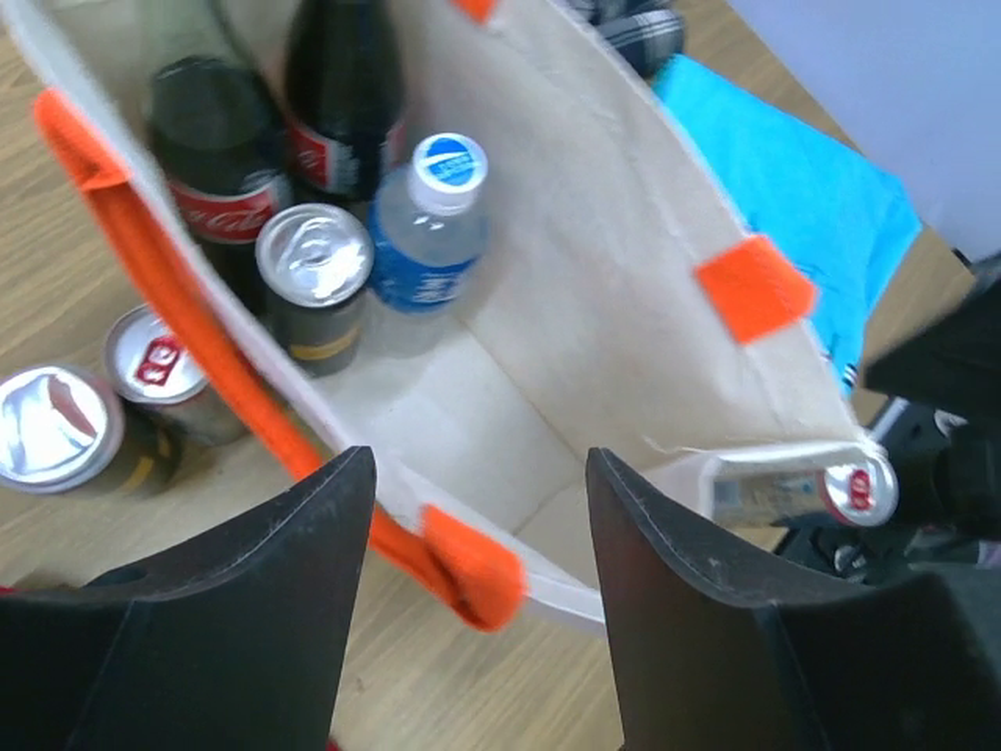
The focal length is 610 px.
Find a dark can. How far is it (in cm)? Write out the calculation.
Pixel: (315, 249)
Edge pixels: (268, 299), (366, 279)
Span in pixels = √((366 − 268)² + (299 − 279)²) = 100 px
True span ≈ 5.0 cm
Depth = focal length × true span ÷ span in pixels = 610 × 5.0 ÷ 100 = 30.5 cm
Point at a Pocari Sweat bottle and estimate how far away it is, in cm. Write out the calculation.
Pixel: (426, 218)
Edge pixels: (374, 244), (485, 244)
Span in pixels = 485 − 374 = 111 px
True span ≈ 5.7 cm
Depth = focal length × true span ÷ span in pixels = 610 × 5.7 ÷ 111 = 31.3 cm
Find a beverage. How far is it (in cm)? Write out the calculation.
Pixel: (341, 71)
Edge pixels: (288, 102), (402, 102)
Span in pixels = 402 − 288 = 114 px
True span ≈ 5.4 cm
Depth = focal length × true span ÷ span in pixels = 610 × 5.4 ÷ 114 = 28.9 cm
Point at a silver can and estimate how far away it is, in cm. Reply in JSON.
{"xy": [154, 374], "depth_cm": 28.8}
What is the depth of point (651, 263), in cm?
28.4
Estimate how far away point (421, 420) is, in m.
0.45
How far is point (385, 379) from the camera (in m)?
0.45
